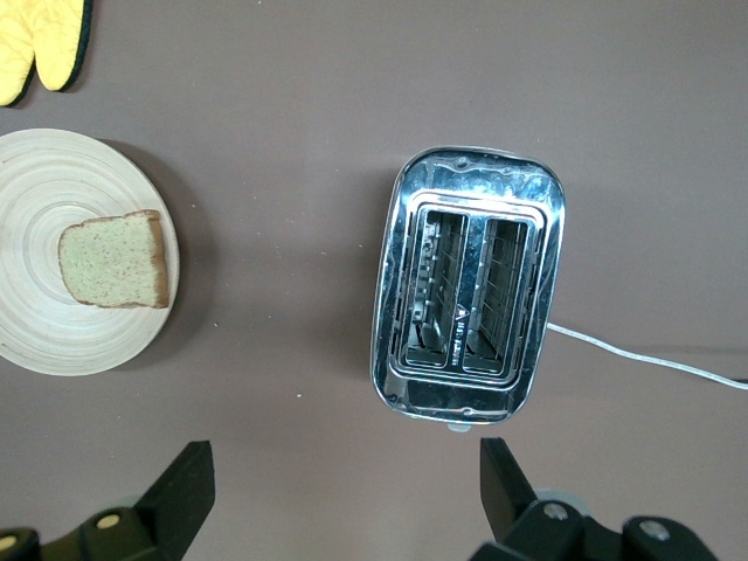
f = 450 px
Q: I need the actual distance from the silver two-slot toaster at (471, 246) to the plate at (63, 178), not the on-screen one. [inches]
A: Approx. 19.9 in
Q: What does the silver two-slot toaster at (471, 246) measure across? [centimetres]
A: Approx. 15.5 cm
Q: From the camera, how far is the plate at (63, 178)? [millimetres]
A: Approx. 553 mm
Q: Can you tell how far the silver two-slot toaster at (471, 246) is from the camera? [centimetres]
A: Approx. 39.1 cm
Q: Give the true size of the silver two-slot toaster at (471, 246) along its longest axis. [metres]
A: Approx. 0.245 m
